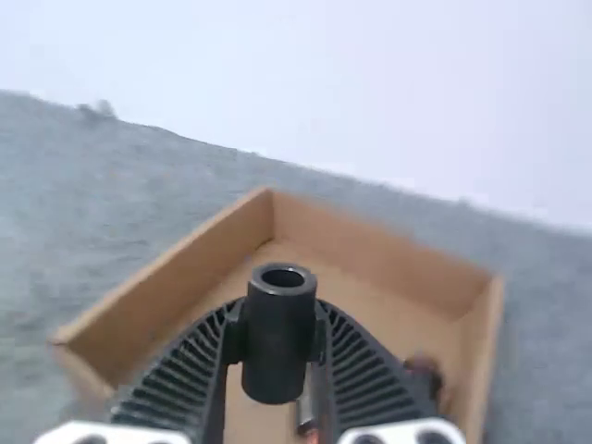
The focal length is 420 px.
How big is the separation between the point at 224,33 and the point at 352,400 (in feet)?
1.15

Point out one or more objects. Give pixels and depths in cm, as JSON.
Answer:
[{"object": "black cylindrical sleeve", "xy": [280, 328], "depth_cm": 10.6}, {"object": "open brown cardboard box", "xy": [166, 290], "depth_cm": 21.1}]

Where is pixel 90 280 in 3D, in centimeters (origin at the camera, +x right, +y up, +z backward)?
(-12.9, -3.5, -25.1)

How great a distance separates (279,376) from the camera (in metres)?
0.11

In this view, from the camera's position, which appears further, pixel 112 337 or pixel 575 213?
pixel 575 213

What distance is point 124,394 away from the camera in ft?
0.26

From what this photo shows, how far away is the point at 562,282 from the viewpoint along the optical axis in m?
0.29

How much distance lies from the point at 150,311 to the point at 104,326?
0.03 m

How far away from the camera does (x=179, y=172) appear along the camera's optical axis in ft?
1.20

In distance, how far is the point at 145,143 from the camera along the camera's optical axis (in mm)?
402

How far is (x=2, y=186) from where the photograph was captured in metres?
0.32

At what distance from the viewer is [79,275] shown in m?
0.25

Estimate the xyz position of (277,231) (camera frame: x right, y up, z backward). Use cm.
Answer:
(-2.0, -0.6, -29.1)

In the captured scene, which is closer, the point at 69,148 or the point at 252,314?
the point at 252,314

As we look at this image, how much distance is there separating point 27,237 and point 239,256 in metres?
0.14

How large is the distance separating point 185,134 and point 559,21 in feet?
1.10

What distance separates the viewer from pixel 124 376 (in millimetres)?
202

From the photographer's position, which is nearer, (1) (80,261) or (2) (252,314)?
(2) (252,314)
